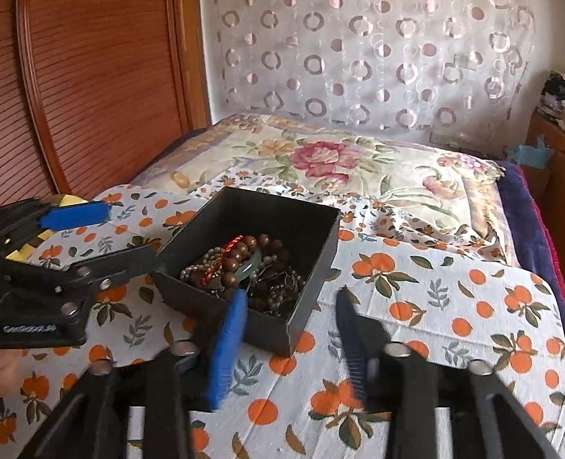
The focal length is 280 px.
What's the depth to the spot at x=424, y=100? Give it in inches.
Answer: The camera sees the spot at x=424, y=100 at a depth of 62.1 inches.
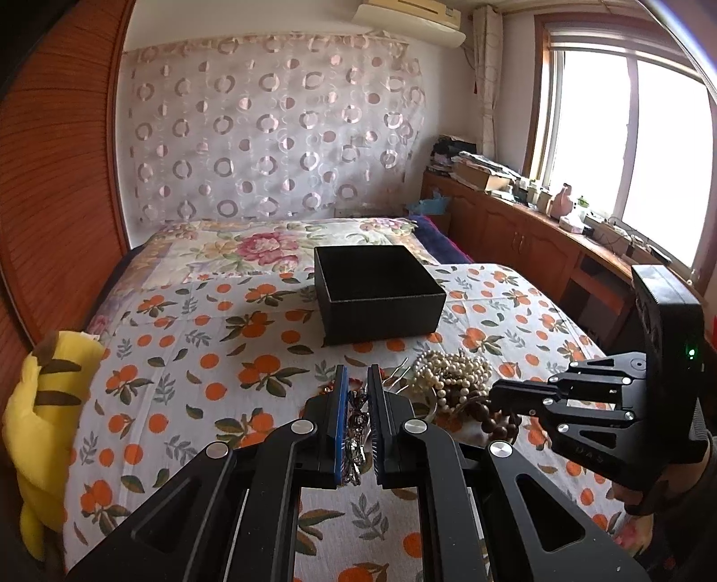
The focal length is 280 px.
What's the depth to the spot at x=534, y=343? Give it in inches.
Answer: The camera sees the spot at x=534, y=343 at a depth of 12.4 inches.
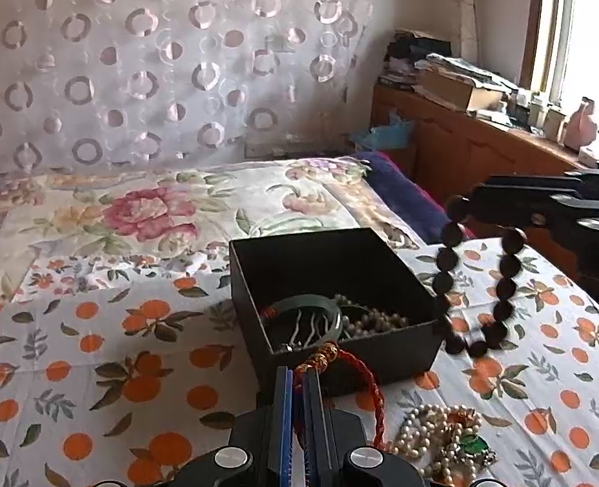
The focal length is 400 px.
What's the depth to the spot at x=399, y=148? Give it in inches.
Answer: The camera sees the spot at x=399, y=148 at a depth of 74.3 inches.
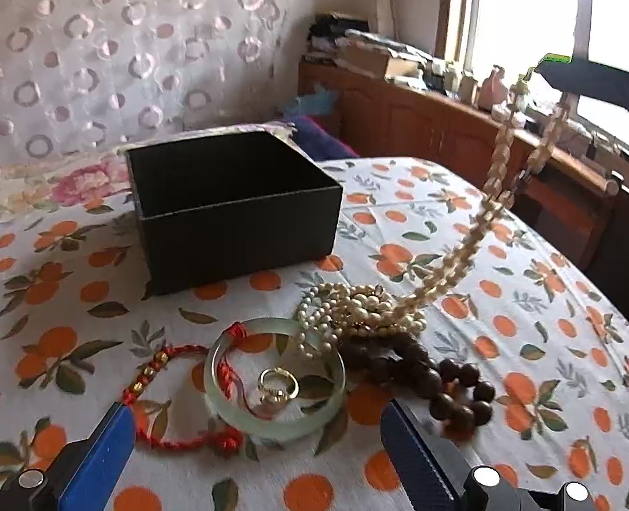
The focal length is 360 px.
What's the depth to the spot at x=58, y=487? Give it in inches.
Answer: The camera sees the spot at x=58, y=487 at a depth of 2.0 inches.
